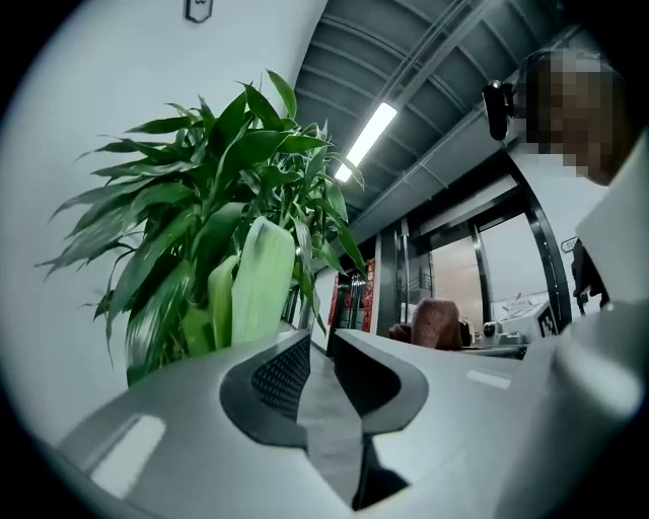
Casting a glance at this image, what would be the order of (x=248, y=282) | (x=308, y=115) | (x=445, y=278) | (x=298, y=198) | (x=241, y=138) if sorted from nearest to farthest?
1. (x=248, y=282)
2. (x=241, y=138)
3. (x=298, y=198)
4. (x=308, y=115)
5. (x=445, y=278)

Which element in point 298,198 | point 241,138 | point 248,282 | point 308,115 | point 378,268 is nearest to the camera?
point 248,282

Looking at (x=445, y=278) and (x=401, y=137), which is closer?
(x=401, y=137)

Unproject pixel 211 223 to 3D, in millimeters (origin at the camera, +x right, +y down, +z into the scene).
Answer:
(-119, -35, 139)

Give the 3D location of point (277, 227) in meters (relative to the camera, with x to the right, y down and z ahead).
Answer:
(-0.050, -0.032, 0.160)

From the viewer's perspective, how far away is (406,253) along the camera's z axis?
2.056 m

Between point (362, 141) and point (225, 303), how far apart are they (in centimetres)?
204.0

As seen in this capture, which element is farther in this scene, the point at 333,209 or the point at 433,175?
the point at 433,175

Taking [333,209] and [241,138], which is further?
[333,209]

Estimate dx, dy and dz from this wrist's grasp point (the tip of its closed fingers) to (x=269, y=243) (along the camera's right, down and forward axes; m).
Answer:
(-0.060, -0.066, 0.031)

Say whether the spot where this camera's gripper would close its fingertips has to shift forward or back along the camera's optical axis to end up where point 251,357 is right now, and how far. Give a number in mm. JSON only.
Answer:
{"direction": "back", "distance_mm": 51}

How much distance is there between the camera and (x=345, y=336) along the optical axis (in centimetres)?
8.7

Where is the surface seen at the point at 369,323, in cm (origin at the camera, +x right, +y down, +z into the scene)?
(91.7, 134.6, 286.7)

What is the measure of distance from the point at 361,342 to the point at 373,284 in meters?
3.271

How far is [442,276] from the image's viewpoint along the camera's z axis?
2119mm

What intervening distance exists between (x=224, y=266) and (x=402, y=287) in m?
2.153

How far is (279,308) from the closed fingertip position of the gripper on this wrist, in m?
0.047

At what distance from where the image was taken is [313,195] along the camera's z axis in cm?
35.2

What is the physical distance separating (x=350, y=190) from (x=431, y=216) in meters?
1.496

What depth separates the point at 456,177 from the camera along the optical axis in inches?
58.43

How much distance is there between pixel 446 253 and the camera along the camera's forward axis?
2.141m

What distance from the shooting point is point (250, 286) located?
0.109 meters

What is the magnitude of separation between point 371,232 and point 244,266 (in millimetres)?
3212

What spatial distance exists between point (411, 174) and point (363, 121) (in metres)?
0.892

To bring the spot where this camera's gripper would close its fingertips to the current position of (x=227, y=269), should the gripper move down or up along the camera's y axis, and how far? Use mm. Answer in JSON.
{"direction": "up", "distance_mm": 42}

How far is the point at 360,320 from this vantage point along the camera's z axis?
10.609ft

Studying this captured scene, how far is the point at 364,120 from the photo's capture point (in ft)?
4.608
